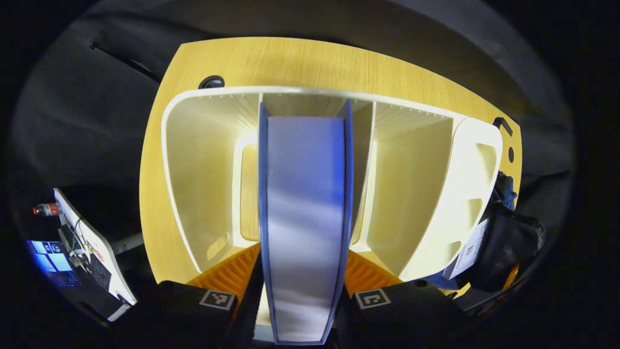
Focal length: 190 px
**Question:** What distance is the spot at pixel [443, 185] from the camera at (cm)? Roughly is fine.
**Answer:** About 14 cm from the camera.

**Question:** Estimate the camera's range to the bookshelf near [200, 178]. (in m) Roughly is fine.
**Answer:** Depth: 0.18 m.

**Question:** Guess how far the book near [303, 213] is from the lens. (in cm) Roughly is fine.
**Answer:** Estimated at 9 cm.

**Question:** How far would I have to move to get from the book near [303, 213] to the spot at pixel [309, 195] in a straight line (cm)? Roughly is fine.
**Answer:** Estimated: 1 cm.

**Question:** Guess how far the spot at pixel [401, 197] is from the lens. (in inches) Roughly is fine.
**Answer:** Looks like 9 in.

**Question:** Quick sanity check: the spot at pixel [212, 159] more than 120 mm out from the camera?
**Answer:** yes

